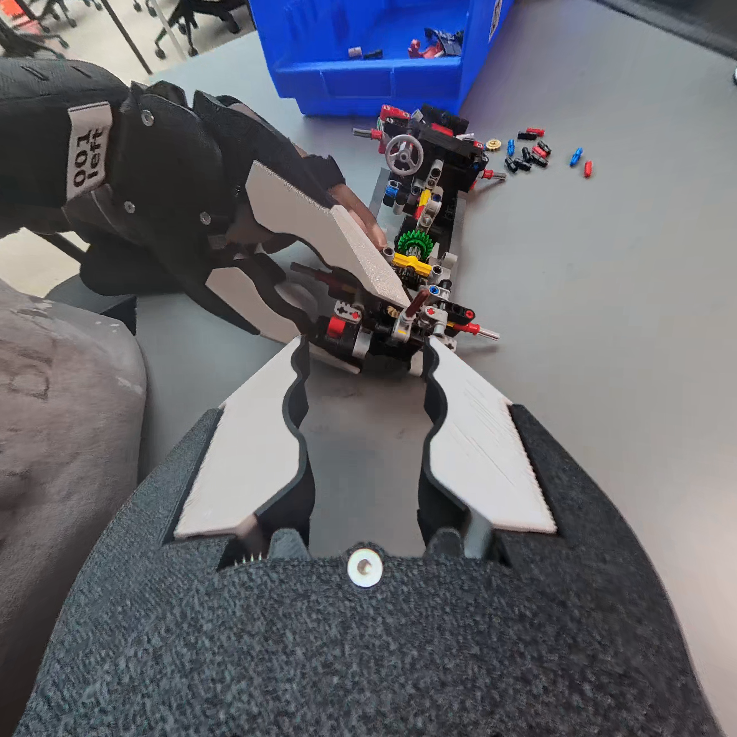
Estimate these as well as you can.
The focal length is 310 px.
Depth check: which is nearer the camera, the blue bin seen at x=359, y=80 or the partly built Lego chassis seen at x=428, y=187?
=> the partly built Lego chassis
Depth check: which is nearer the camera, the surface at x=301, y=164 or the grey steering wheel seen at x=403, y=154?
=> the surface at x=301, y=164
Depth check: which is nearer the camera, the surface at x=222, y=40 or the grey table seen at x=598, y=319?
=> the grey table seen at x=598, y=319
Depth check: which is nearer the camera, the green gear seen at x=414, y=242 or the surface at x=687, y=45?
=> the green gear seen at x=414, y=242
